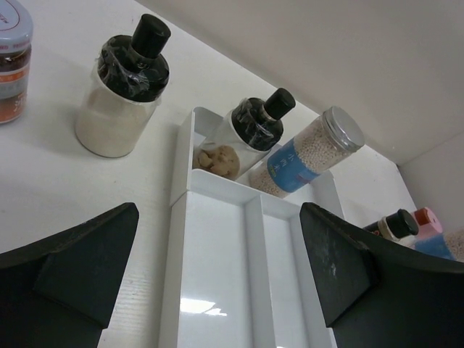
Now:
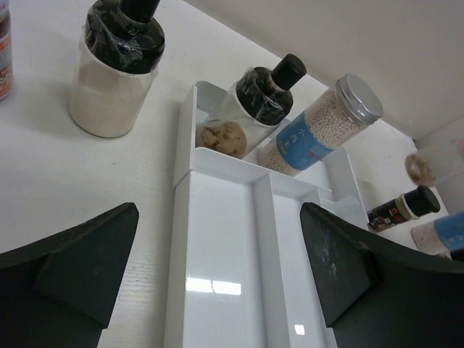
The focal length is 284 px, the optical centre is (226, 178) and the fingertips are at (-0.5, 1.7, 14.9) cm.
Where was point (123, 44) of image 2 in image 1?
[132, 76]
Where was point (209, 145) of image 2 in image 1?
[205, 167]
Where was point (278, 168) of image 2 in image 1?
[269, 190]
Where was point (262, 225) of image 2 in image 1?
[253, 245]
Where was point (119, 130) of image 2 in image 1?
[121, 151]
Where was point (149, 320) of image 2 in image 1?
[144, 332]
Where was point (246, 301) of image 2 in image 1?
[236, 320]
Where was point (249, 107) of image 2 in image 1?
[242, 134]
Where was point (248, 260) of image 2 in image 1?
[238, 279]
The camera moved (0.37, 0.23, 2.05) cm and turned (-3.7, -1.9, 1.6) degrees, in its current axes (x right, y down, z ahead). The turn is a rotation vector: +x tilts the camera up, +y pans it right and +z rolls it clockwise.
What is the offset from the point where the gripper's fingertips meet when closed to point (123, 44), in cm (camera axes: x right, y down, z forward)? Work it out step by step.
Same point in image 1: (132, 76)
Lens distortion: small
Corrected for the turn = (132, 76) rotated by (3.7, 1.9, -1.6) degrees = (137, 59)
Parallax in y = 59 - 44 = 15 px
Pixels from centre = 59 - 178 = -119 px
Depth = (focal length * move down - pixels from centre * move ahead) / parallax = (284 * 0.23 - (-119) * 2.05) / 15 = (65.32 - (-243.95)) / 15 = 309.27 / 15 = 20.6 cm
Right of the camera ≈ -7.6 cm
Down from the camera ≈ -9.8 cm
Offset = (right, down, depth) - fingertips = (-7.6, -9.8, 20.6) - (-0.5, 1.7, 14.9) = (-7.1, -11.5, 5.7) cm
Between the fingers? no
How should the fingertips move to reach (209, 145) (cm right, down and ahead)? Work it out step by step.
Same point in image 1: (205, 167)
Lens distortion: small
Corrected for the turn = (205, 167) rotated by (3.7, 1.9, -1.6) degrees = (214, 149)
Parallax in x = 214 - 209 = 5 px, too small to triangulate
Depth ≈ 32.1 cm
Right of the camera = (x - centre x) * depth / focal length = (209 - 226) * 32.1 / 284 = -1.9 cm
Down from the camera = (y - centre y) * depth / focal length = (145 - 178) * 32.1 / 284 = -3.7 cm
Offset = (right, down, depth) - fingertips = (-1.9, -3.7, 32.1) - (-0.5, 1.7, 14.9) = (-1.4, -5.4, 17.2) cm
Between the fingers? no
